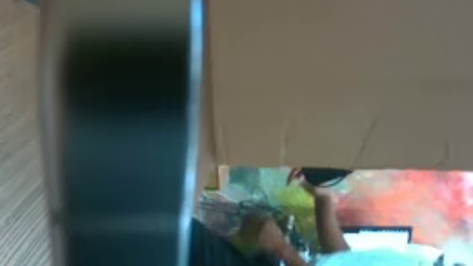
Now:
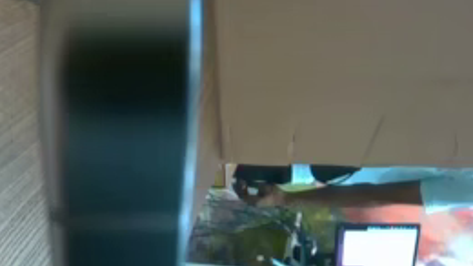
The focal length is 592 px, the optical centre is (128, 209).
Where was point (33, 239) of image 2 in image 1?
[29, 238]
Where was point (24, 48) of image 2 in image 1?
[20, 48]
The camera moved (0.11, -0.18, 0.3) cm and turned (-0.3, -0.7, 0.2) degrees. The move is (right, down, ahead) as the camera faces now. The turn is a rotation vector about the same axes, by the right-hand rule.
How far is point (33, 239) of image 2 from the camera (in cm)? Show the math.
In image 1: (29, 238)
Lens distortion: small
With the camera's turn undone = (29, 238) rotated by (0.3, 0.7, -0.2) degrees = (37, 235)
Disparity in x = 37 − 33 = 4 px, too small to triangulate
Depth ≈ 40.3 cm
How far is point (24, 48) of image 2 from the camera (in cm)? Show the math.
In image 1: (20, 48)
Lens distortion: small
With the camera's turn undone = (20, 48) rotated by (0.3, 0.7, -0.2) degrees = (27, 45)
Disparity in x = 27 − 24 = 3 px, too small to triangulate
Depth ≈ 37.4 cm
